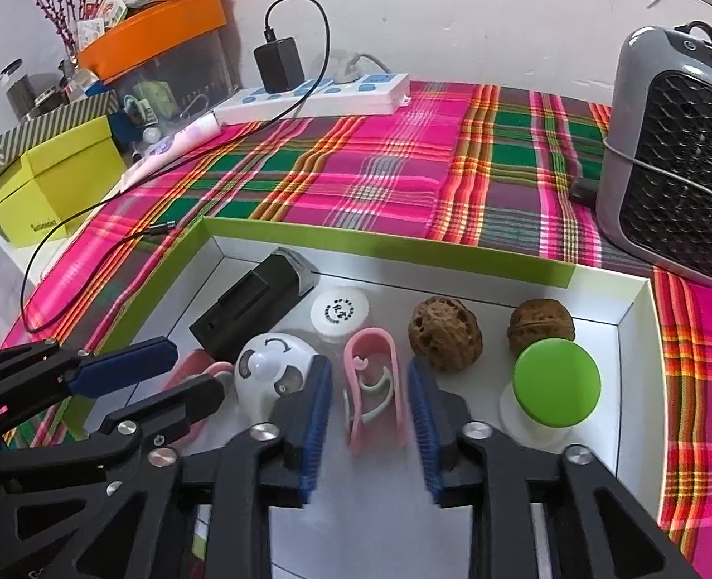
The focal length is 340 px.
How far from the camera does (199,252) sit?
0.196m

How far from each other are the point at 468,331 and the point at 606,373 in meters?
0.071

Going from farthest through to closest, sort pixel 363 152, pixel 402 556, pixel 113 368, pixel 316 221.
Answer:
pixel 363 152, pixel 316 221, pixel 113 368, pixel 402 556

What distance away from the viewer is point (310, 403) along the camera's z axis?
0.299ft

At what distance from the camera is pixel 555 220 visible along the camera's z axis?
18.2 cm

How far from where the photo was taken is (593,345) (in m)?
0.130

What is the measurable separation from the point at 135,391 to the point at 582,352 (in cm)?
21.6

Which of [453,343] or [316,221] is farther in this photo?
[316,221]

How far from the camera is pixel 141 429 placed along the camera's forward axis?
0.310 ft

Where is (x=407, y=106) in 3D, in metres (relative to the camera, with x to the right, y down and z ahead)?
(0.054, -0.197, 0.329)

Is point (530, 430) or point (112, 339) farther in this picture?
point (112, 339)

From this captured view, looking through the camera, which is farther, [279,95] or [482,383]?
[279,95]

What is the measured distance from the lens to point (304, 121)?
345mm

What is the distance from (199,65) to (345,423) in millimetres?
578

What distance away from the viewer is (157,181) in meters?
0.334

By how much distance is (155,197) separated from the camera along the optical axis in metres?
0.306

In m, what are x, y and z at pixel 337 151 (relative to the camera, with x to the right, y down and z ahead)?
(-0.016, -0.118, 0.278)

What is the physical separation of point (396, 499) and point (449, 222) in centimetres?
15.5

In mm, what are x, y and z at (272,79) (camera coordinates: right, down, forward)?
(-104, -253, 352)

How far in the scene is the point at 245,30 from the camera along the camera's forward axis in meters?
0.454

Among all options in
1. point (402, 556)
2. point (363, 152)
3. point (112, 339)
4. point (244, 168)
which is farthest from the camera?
point (244, 168)

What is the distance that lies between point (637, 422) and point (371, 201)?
20.1 cm

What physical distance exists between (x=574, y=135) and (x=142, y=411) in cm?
37.0
